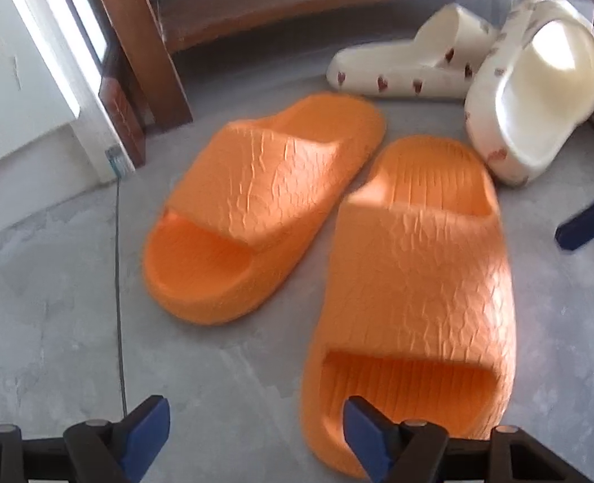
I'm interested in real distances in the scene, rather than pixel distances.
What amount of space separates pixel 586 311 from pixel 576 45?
238 millimetres

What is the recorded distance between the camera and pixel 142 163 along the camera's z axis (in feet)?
1.170

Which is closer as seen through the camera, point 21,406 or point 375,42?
point 21,406

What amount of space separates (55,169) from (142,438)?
31.8 centimetres

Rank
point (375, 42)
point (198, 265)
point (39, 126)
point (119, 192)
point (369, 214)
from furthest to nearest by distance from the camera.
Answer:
point (375, 42) > point (119, 192) > point (39, 126) > point (198, 265) > point (369, 214)

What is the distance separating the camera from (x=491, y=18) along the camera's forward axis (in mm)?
523

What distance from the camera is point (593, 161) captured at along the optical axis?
295mm

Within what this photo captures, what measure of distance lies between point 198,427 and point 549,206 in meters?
0.271

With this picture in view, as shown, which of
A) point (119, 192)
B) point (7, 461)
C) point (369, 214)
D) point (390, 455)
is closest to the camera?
point (7, 461)

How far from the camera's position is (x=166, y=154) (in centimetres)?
36.1

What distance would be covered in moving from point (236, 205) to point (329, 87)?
23.3cm

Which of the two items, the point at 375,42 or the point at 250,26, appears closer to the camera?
the point at 250,26

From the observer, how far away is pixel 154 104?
0.384 meters

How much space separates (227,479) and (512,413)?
5.54 inches

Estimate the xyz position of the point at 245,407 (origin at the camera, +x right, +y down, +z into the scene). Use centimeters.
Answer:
(-2.5, 8.1, 19.4)

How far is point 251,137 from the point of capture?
0.244 metres

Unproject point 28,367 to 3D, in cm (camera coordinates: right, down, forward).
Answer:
(-17.3, 7.6, 22.4)

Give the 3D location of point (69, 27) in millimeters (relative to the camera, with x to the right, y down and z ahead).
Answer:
(-160, -165, 249)

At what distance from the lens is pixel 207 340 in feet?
0.732

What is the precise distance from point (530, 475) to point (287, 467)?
0.126m

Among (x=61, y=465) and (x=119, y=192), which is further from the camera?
(x=119, y=192)

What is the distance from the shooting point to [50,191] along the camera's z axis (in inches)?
13.56

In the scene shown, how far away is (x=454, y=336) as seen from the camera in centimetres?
16.1
